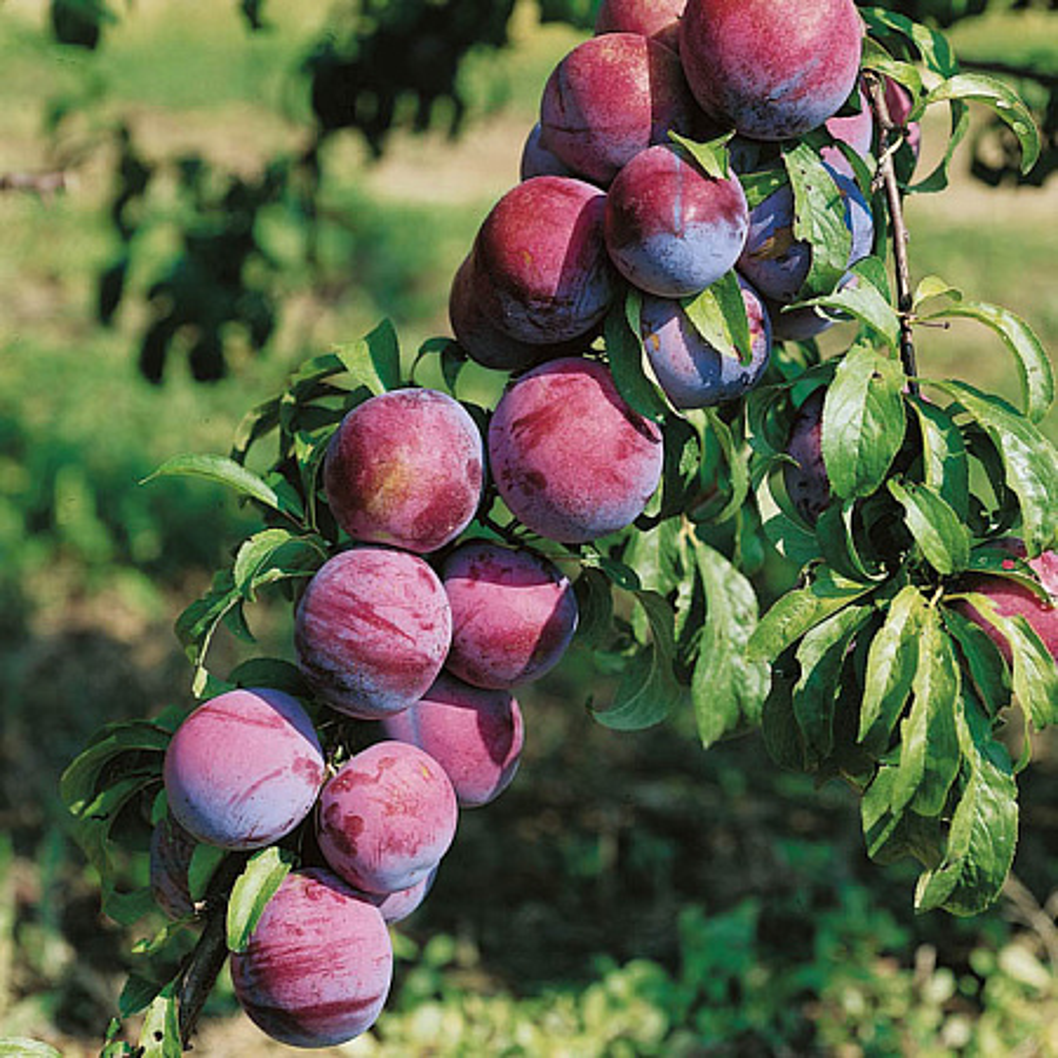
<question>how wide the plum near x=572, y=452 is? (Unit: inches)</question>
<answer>2.0</answer>
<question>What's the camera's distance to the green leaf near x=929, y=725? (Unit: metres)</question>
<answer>0.579</answer>
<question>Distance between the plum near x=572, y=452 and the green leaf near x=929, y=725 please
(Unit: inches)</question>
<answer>4.9</answer>
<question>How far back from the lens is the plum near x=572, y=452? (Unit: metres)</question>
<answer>0.595</answer>
